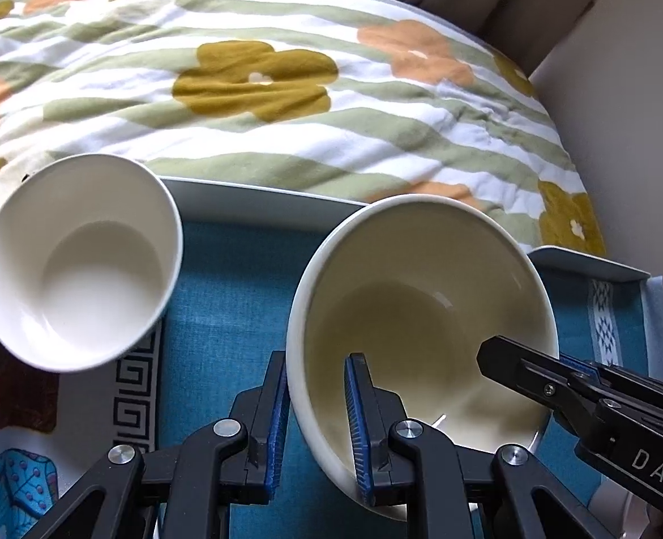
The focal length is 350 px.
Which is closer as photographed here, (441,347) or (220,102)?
(441,347)

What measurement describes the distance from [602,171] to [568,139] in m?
0.188

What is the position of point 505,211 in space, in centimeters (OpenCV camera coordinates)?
(33.0, -11.1, 59.9)

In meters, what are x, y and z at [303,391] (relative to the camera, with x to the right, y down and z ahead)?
(-0.007, 0.032, 0.088)

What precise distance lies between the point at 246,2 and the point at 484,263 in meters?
0.813

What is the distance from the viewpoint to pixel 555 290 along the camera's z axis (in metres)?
0.292

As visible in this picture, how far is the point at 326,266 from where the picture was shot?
108 mm

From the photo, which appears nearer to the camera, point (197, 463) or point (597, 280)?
point (197, 463)

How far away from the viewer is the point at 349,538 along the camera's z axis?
16.3 centimetres

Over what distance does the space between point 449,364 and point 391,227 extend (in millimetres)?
73

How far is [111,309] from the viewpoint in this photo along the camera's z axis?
6.81 inches

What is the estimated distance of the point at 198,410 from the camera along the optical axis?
0.171 m

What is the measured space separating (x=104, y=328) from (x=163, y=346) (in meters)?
0.038

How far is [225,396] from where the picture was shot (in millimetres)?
179

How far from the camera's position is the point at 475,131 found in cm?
66.5

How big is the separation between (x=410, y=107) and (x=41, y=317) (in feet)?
2.116

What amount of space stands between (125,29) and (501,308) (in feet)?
2.605

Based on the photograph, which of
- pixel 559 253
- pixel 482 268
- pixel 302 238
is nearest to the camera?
pixel 482 268

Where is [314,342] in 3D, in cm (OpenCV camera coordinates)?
(-0.6, 2.7, 12.6)

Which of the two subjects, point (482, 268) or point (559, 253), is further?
point (559, 253)

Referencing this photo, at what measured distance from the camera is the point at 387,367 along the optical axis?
15.2 centimetres

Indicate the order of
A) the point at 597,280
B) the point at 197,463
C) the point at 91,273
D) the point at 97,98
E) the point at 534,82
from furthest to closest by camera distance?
the point at 534,82, the point at 97,98, the point at 597,280, the point at 91,273, the point at 197,463

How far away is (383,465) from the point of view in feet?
0.233
